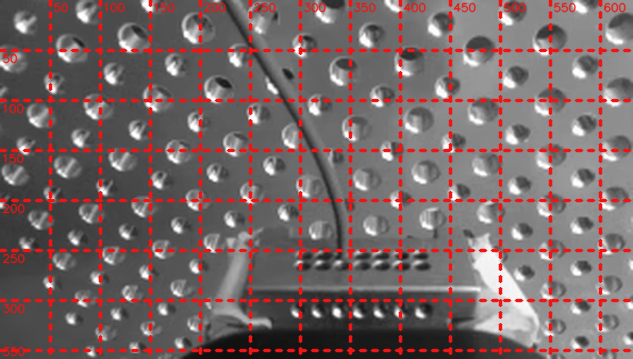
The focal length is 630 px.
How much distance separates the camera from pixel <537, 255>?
Somewhere near 8.8 inches.
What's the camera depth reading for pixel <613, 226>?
Approximately 8.4 inches.
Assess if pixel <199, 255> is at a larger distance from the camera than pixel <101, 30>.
yes
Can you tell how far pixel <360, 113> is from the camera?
Its depth is about 7.8 inches.
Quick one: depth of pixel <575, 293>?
The camera is 9.2 inches from pixel <575, 293>.
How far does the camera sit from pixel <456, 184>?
Around 8.4 inches.
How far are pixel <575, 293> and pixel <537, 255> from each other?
Looks like 1.0 inches.
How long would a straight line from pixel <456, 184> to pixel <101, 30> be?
4.8 inches or so.
